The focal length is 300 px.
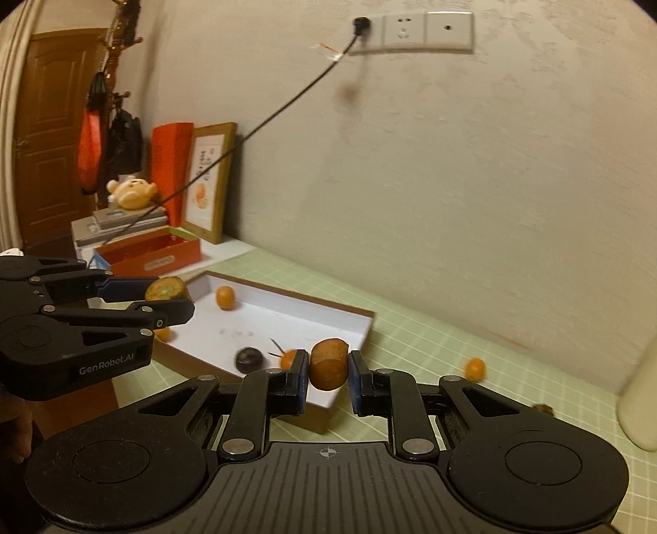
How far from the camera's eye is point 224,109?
785 millimetres

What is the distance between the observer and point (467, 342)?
18.58 inches

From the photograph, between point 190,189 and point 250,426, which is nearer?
point 250,426

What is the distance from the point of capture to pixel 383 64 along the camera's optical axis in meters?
0.47

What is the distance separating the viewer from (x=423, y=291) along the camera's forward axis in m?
0.57

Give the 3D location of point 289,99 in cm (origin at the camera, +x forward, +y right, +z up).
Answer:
(62.9, -9.3, 43.6)

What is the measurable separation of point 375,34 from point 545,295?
56.8cm

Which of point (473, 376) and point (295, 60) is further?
point (295, 60)

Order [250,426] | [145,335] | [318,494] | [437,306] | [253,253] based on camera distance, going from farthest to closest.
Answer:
[253,253], [437,306], [145,335], [250,426], [318,494]

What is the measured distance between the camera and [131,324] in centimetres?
14.5

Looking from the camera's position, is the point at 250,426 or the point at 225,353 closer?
the point at 250,426

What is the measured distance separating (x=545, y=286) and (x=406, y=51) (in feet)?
1.58

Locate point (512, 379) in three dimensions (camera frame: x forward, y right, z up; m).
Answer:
(0.389, 0.279, -0.145)

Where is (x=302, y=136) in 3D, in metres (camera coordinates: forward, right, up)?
(0.642, -0.061, 0.335)

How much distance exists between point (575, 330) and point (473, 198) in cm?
29.0

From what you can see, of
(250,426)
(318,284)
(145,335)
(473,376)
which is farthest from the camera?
(318,284)

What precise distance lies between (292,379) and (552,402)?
0.44 meters

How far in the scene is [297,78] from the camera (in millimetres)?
595

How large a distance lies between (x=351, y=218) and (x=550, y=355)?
477 mm

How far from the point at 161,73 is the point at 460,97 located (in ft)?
4.38

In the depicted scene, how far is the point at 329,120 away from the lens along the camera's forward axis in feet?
1.91

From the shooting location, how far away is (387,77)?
1.557 feet

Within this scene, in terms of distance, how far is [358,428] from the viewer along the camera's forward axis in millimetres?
314
